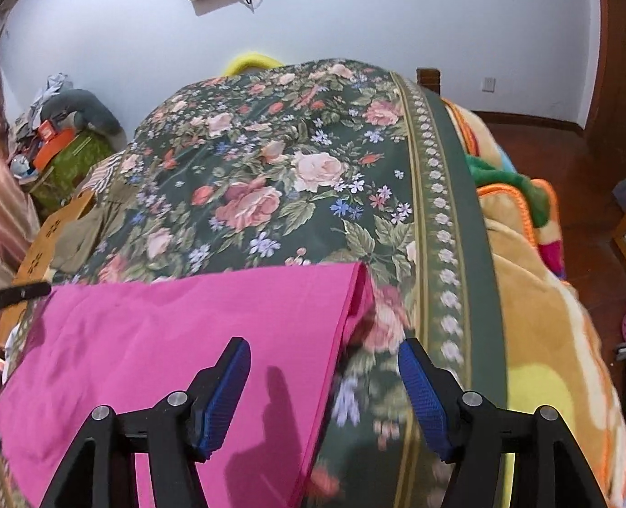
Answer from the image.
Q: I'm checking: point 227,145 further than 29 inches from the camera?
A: No.
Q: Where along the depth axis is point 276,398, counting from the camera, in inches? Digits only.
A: 5.4
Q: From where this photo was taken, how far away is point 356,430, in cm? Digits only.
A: 12.7
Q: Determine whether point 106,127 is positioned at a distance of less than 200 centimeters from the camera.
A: Yes.
